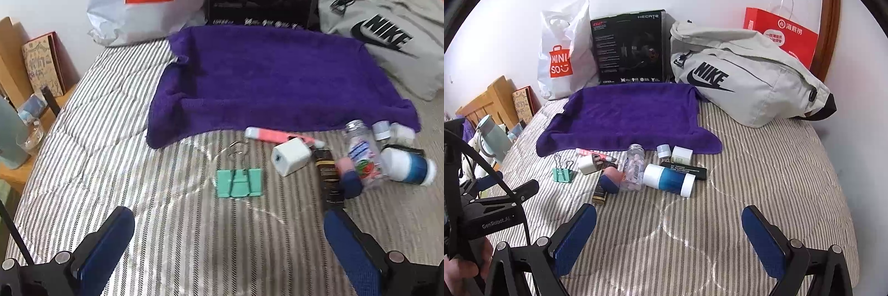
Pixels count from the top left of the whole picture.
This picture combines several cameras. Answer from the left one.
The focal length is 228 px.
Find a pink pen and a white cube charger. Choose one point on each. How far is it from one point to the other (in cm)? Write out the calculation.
Pink pen: at (270, 136), depth ≈ 24.6 cm
White cube charger: at (289, 160), depth ≈ 21.3 cm
Offset across the image ≈ 2.7 cm
Depth offset = 24.6 - 21.3 = 3.3 cm
Straight-line distance = √(offset across the image² + depth offset²) = √(2.7² + 3.3²) = 4.3 cm
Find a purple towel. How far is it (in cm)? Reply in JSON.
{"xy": [270, 78], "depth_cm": 32.2}
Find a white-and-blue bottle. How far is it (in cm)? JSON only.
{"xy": [407, 170], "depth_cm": 20.0}
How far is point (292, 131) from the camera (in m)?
0.27
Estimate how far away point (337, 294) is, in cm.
15.2
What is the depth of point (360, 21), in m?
0.34
